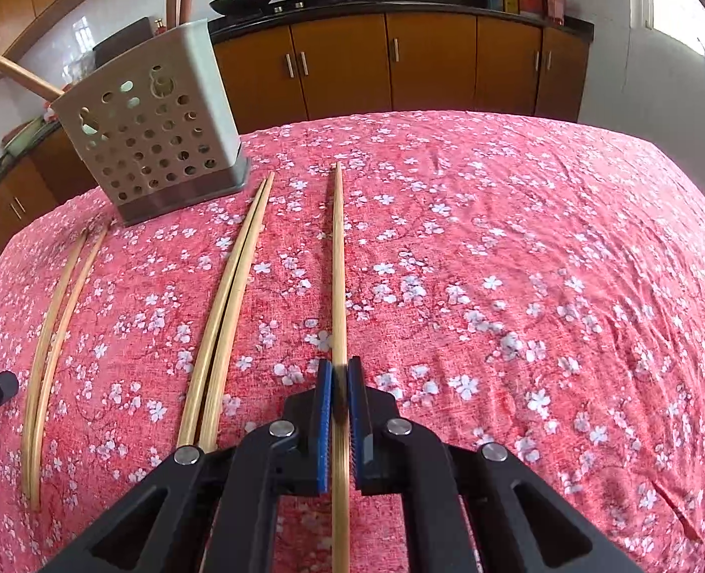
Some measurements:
Is the camera closer to point (x=507, y=404) than to the single chopstick seen at (x=339, y=265)?
Answer: Yes.
Identify whichever of the grey perforated utensil holder seen at (x=156, y=130) and point (x=535, y=332) lies farther from the camera.
Answer: grey perforated utensil holder seen at (x=156, y=130)
From the camera's point of view, which is nearer: point (x=346, y=176) or point (x=253, y=343)?
Answer: point (x=253, y=343)
depth check: point (x=487, y=97) beyond point (x=442, y=395)?
Answer: Yes.
Range to point (x=193, y=60) in metres? Number only.
Answer: 0.138
How far off is the grey perforated utensil holder seen at (x=156, y=130) from point (x=442, y=395) in metres? Number only.
Answer: 0.244
